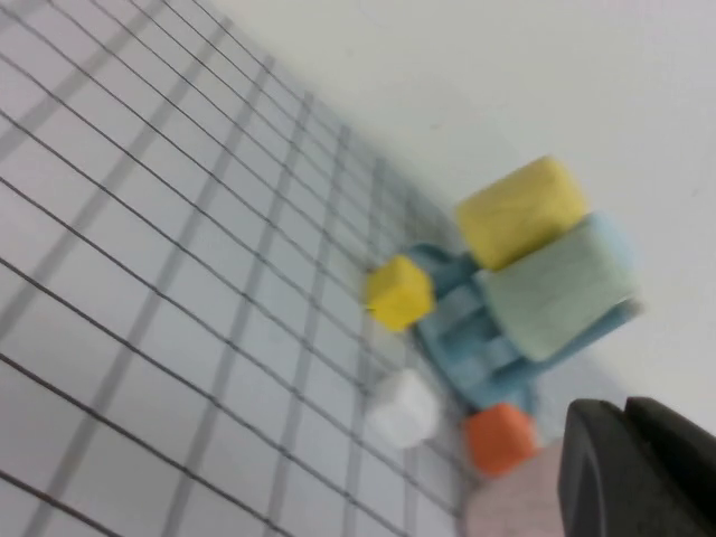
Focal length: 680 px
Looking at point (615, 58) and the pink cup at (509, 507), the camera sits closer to the pink cup at (509, 507).
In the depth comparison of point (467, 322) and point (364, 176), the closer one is point (467, 322).
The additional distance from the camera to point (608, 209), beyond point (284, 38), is 4.0 in.
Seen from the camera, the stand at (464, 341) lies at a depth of 20.9 in.
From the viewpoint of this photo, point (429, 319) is 21.4 in away.
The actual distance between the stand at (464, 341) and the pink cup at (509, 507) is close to 5.5 in.
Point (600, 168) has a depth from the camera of 26.7 in.
